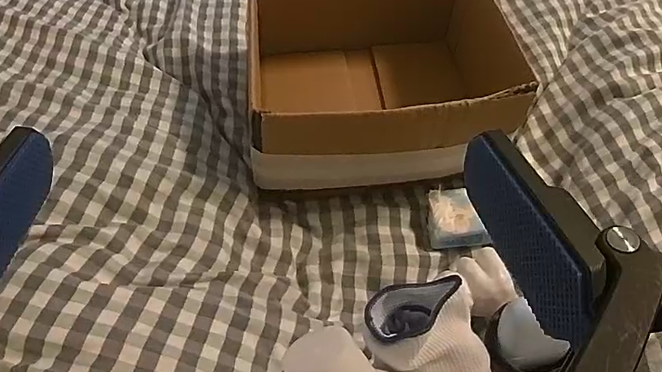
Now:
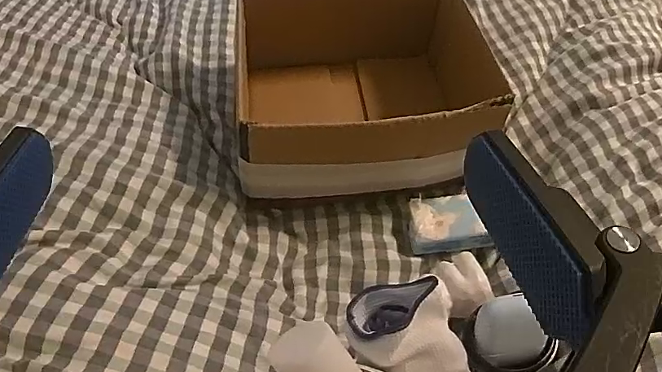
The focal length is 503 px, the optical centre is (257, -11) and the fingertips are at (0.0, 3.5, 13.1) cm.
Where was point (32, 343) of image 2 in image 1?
[32, 346]
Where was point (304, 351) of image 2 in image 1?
[320, 360]
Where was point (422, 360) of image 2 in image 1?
[443, 364]
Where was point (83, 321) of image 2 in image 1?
[86, 323]
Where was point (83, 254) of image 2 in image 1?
[86, 250]
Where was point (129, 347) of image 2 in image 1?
[134, 350]
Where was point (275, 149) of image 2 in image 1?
[289, 139]
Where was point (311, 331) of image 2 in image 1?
[328, 339]
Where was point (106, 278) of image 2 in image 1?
[110, 276]
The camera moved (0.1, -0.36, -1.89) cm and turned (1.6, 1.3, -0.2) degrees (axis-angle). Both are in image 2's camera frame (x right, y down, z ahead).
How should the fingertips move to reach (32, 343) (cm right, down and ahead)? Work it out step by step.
Match in image 1: (32, 346)
Lens distortion: large, but it mostly cancels out here
Corrected for the turn = (32, 346) rotated by (-1.6, -1.3, 0.2) degrees = (12, 371)
Parallax in y = 371 - 343 = 28 px
Pixels from centre = 371 - (-11) = 382 px
Depth = (focal length * move down - pixels from centre * move ahead) / parallax = (503 * (-0.36) - 382 * (-1.89)) / 28 = (-181.08 - (-721.98)) / 28 = 540.9 / 28 = 19.3 cm
Right of the camera ~ -11.6 cm
Down from the camera ~ 18.4 cm
Offset = (right, down, depth) - fingertips = (-11.6, 18.4, 19.3) - (0.0, 3.5, 13.1) = (-11.6, 14.9, 6.2) cm
Between the fingers? no
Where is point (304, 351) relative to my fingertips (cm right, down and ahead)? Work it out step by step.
Match in image 1: (320, 360)
Lens distortion: large, but it mostly cancels out here
Corrected for the turn = (320, 360) rotated by (-1.6, -1.3, 0.2) degrees = (308, 381)
Parallax in y = 381 - 351 = 30 px
Pixels from centre = 381 - (-11) = 392 px
Depth = (focal length * move down - pixels from centre * move ahead) / parallax = (503 * (-0.36) - 392 * (-1.89)) / 30 = (-181.08 - (-740.88)) / 30 = 559.8 / 30 = 18.7 cm
Right of the camera ~ 2.2 cm
Down from the camera ~ 16.7 cm
Offset = (right, down, depth) - fingertips = (2.2, 16.7, 18.7) - (0.0, 3.5, 13.1) = (2.2, 13.2, 5.6) cm
Between the fingers? no
